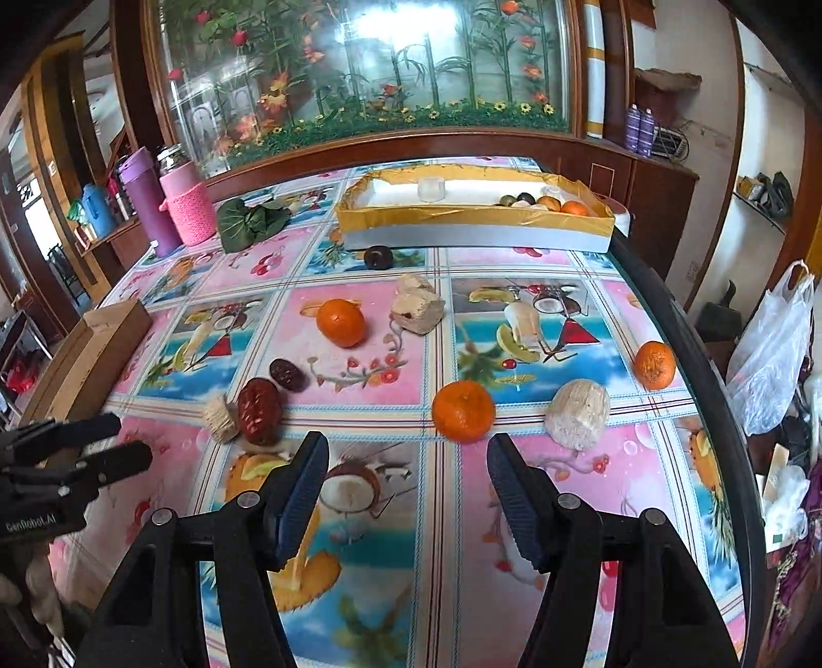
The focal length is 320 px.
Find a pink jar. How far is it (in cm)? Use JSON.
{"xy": [185, 205], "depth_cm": 38.3}
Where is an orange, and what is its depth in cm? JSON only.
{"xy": [463, 410], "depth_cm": 15.5}
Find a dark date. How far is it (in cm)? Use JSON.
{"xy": [286, 375], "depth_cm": 19.2}
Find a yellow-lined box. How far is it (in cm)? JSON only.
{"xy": [478, 225], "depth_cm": 27.9}
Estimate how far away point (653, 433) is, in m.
0.147
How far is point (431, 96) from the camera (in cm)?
95.0
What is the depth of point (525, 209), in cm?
25.8
